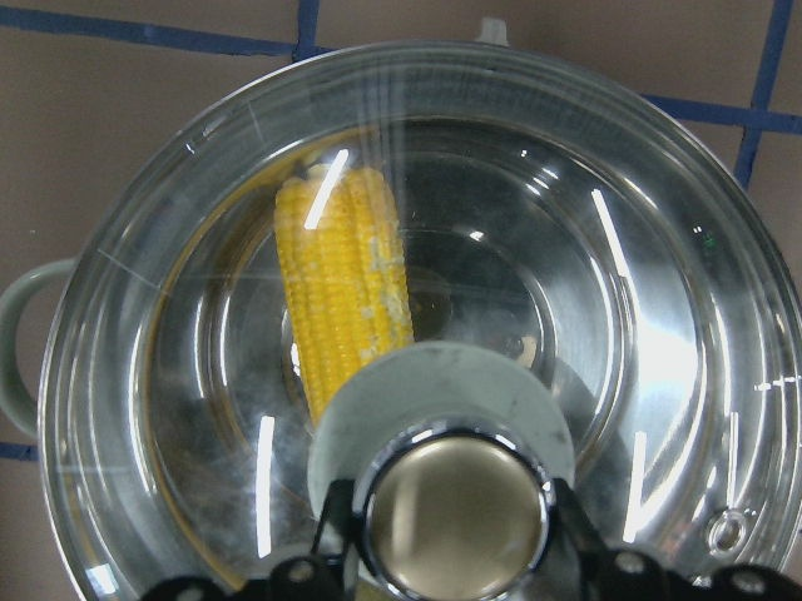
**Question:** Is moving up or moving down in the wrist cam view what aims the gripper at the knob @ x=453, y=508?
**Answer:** up

